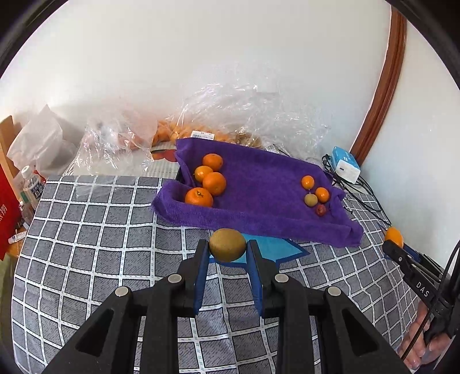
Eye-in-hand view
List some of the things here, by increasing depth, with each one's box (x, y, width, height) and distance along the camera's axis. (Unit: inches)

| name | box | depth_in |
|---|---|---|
| clear plastic bag | [73, 109, 84, 87] | 11.4 |
| small red fruit | [315, 204, 12, 13] | 12.3 |
| purple towel | [152, 138, 211, 109] | 12.9 |
| clear plastic bag | [154, 84, 174, 77] | 17.1 |
| blue and white box | [331, 146, 29, 38] | 18.2 |

